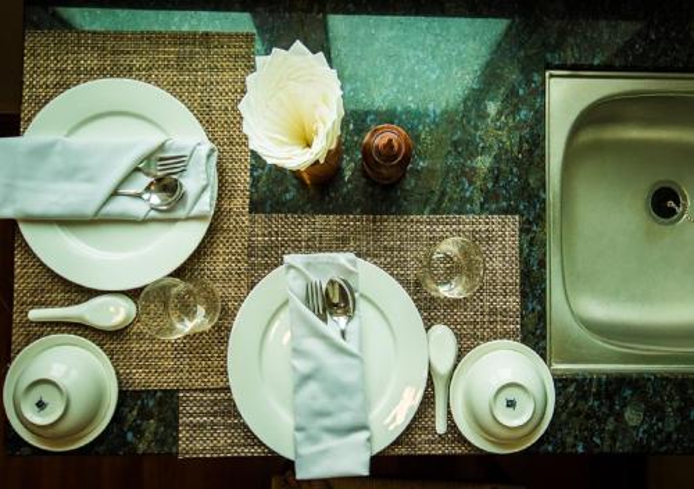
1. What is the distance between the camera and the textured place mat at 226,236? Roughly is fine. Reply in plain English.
As far as I can tell, the textured place mat at 226,236 is 110 centimeters from the camera.
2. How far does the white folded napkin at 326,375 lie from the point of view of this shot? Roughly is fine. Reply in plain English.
As far as I can tell, the white folded napkin at 326,375 is 106 centimeters from the camera.
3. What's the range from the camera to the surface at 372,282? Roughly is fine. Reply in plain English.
The distance from the camera to the surface at 372,282 comes out to 108 centimeters.
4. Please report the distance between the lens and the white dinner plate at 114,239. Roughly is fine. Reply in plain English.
The camera sees the white dinner plate at 114,239 at a depth of 108 centimeters.
